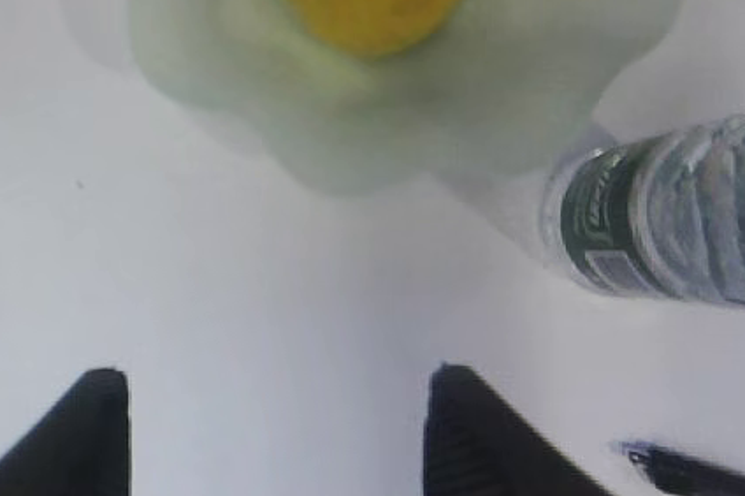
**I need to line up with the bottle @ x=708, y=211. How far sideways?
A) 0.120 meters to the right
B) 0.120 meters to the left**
A

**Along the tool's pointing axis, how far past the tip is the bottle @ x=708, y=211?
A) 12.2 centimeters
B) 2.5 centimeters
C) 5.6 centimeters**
A

